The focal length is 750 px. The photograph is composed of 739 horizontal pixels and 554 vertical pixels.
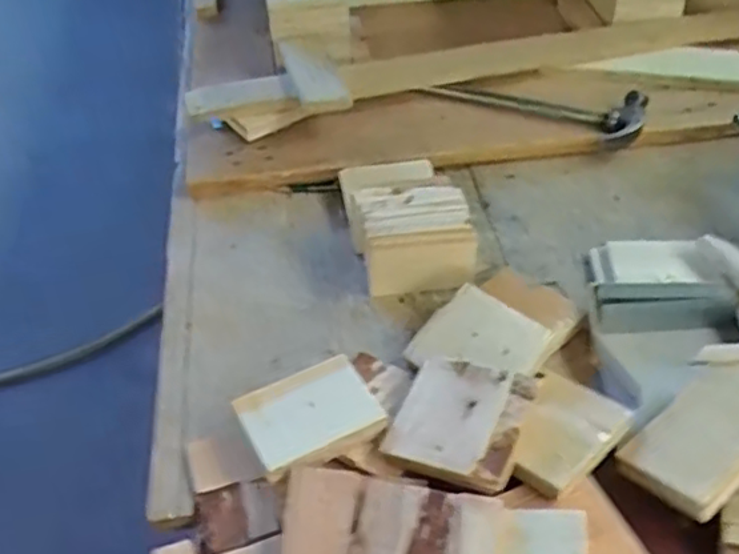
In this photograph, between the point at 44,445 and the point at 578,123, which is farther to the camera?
the point at 44,445

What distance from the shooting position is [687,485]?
1.552 feet

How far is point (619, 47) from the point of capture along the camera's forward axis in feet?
2.879

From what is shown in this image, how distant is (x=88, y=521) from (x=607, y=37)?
1.067m

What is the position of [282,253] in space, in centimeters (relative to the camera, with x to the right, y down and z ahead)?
(-7.9, -2.1, 68.8)

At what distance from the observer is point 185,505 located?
1.675ft

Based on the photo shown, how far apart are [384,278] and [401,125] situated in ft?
0.703

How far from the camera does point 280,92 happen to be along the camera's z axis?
2.642 feet

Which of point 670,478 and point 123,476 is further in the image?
point 123,476

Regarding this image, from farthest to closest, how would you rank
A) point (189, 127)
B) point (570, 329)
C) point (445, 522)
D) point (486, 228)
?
point (189, 127) > point (486, 228) > point (570, 329) > point (445, 522)

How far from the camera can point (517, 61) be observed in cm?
86.8

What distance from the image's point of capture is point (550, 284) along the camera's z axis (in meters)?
0.655

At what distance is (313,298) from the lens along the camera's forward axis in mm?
643

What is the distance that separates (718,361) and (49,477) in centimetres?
108.6

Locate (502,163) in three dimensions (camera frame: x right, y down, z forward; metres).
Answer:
(0.138, -0.118, 0.769)

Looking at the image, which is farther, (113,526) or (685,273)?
(113,526)

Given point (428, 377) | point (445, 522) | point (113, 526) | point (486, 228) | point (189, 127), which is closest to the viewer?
point (445, 522)

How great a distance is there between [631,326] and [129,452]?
957 millimetres

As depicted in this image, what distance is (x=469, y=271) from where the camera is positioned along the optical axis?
644mm

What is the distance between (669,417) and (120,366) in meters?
1.034

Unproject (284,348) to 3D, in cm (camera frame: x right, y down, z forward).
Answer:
(-6.9, 5.8, 60.9)

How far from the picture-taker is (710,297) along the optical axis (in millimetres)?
601

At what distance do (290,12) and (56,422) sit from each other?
0.845m
